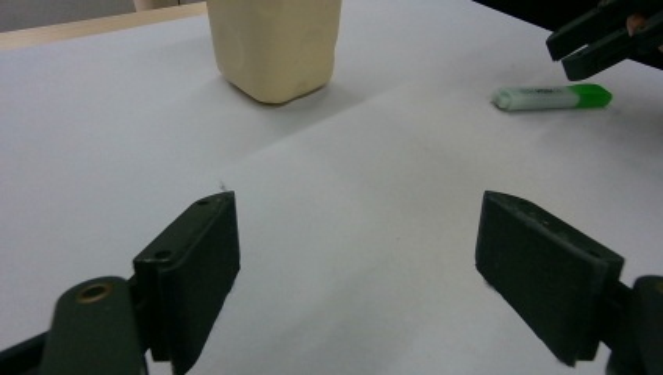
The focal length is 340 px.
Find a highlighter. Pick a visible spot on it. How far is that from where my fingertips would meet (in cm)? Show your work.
Where the fingertips would meet: at (360, 210), depth ≈ 11.4 cm
Highlighter: at (552, 97), depth ≈ 31.7 cm
Ahead = object depth − fingertip depth = 31.7 − 11.4 = 20.3 cm
Right of the fingertips ≈ 19.9 cm
Down from the fingertips ≈ -9.3 cm
Total distance = √(ahead² + right² + down²) = √(20.3² + 19.9² + (-9.3)²) = 29.9 cm
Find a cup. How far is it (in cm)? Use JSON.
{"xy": [274, 41], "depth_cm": 23.5}
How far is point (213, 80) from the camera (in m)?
0.304
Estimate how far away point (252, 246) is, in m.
0.189
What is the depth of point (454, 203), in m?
0.227
